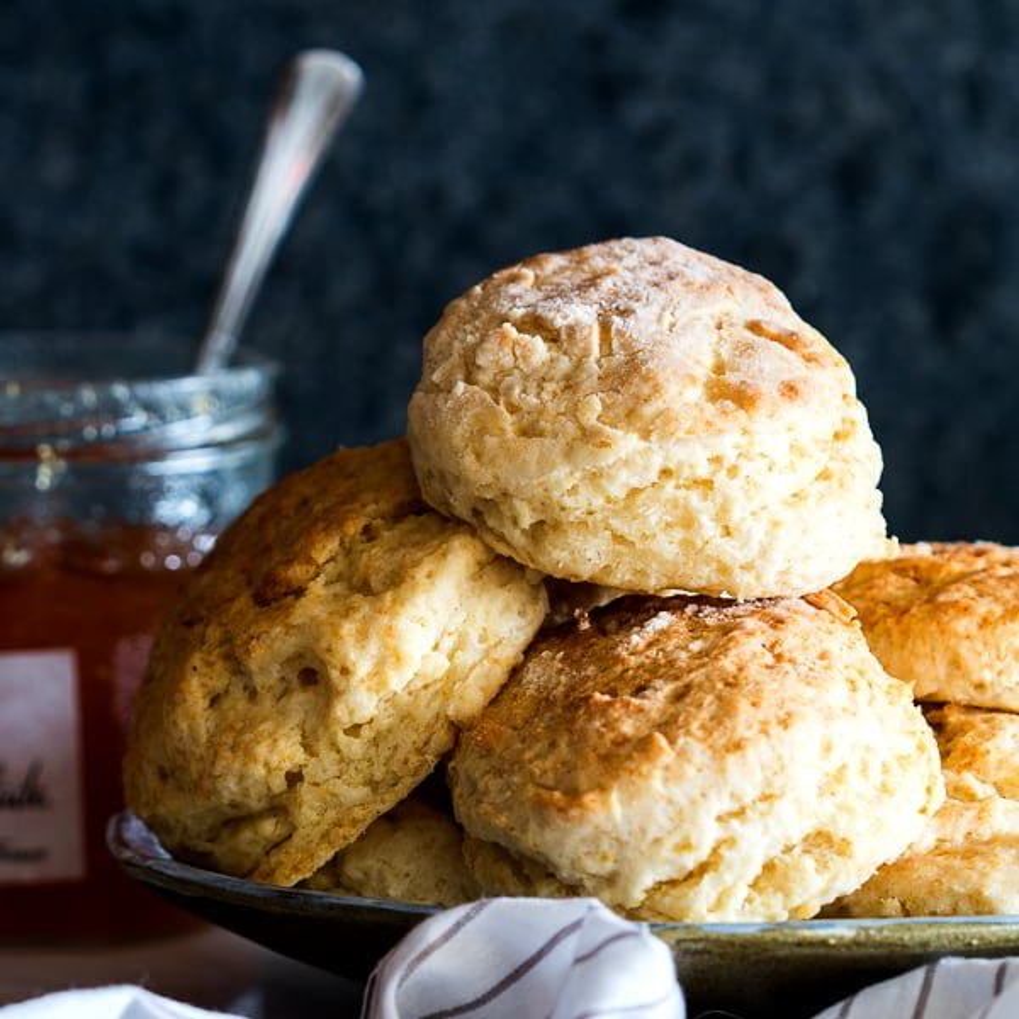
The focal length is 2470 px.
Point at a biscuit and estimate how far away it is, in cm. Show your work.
Location: (697, 760)
Edges: (452, 776), (934, 746)
Apparent size = √((934 - 452)² + (776 - 746)²) = 483 px
True size ≈ 5.9 cm
Distance from the camera = focal length · true size / apparent size = 2470 · 5.9 / 483 = 30.2 cm
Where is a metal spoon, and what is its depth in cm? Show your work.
Location: (281, 185)
Edges: (202, 372), (332, 53)
Apparent size = √((332 - 202)² + (372 - 53)²) = 344 px
True size ≈ 7.2 cm
Distance from the camera = focal length · true size / apparent size = 2470 · 7.2 / 344 = 51.7 cm
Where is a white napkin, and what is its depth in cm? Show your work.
Location: (527, 967)
Edges: (377, 967), (669, 963)
Apparent size = √((669 - 377)² + (967 - 963)²) = 292 px
True size ≈ 3.5 cm
Distance from the camera = focal length · true size / apparent size = 2470 · 3.5 / 292 = 29.6 cm
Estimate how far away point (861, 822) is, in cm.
29.9
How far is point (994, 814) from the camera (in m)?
0.318
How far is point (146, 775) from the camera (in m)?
0.343
